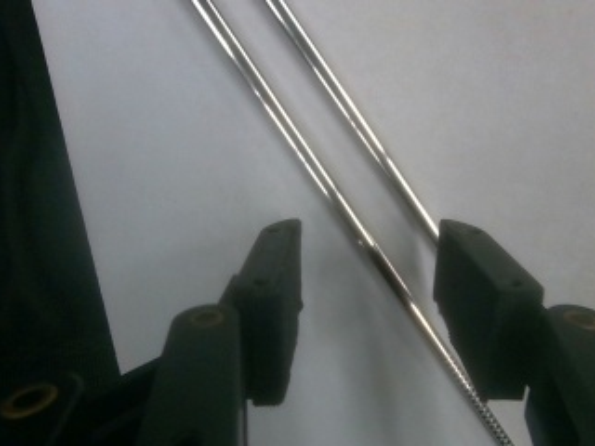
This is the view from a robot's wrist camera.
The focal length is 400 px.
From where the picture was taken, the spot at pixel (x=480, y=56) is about 5 inches away.
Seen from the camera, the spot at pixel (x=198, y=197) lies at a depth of 5 inches.
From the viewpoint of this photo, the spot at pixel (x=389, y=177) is 5 inches away.
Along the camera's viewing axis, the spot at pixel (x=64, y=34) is 5 inches out.
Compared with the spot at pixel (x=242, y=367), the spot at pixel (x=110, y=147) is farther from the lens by 2 inches.
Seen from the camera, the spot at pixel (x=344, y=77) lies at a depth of 5 inches.
